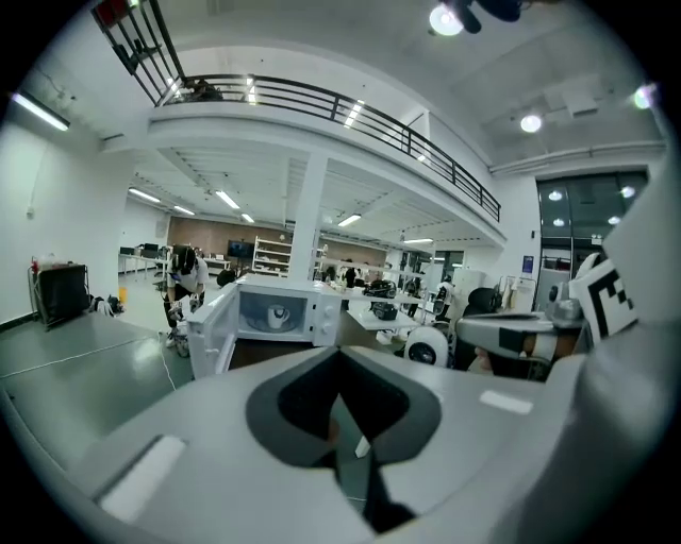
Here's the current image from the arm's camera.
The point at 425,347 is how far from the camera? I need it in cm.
83 cm
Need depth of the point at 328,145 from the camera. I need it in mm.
1539 mm
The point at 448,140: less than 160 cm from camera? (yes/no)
No
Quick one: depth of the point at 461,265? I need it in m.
4.57 m
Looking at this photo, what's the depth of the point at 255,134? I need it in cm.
128 cm
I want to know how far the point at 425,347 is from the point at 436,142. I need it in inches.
148 in
